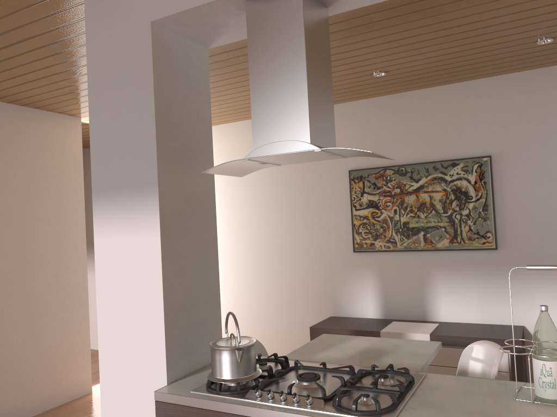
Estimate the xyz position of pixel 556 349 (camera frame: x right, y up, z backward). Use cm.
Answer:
(90, -46, -157)

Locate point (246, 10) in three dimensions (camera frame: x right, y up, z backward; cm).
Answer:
(-13, 78, -190)

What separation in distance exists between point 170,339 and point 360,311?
9.66 feet

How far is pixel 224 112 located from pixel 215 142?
0.66 metres

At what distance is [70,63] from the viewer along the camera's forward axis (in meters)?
3.25

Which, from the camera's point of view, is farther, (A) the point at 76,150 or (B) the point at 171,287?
(A) the point at 76,150

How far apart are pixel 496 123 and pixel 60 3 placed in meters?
3.39

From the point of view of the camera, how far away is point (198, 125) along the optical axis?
228 cm

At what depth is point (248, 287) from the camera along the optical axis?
5268 millimetres

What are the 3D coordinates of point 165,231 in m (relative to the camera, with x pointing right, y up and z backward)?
(-0.48, -0.10, -2.04)

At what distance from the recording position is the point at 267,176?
516 cm

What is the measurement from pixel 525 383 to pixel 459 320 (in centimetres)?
254

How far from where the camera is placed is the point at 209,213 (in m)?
2.32

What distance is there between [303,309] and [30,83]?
3188 mm

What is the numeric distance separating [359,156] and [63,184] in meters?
3.53

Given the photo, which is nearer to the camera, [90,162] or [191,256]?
[191,256]

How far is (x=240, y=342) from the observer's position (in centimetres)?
193

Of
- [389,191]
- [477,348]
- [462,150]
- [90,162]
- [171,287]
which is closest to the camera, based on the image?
[171,287]

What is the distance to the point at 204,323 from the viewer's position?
7.31ft

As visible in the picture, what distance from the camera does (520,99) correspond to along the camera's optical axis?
4.00 meters

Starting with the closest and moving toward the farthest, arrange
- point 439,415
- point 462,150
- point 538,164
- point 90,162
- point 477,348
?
point 439,415
point 477,348
point 538,164
point 462,150
point 90,162

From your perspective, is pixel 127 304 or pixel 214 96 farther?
pixel 214 96

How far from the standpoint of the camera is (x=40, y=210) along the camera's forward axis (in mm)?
4333
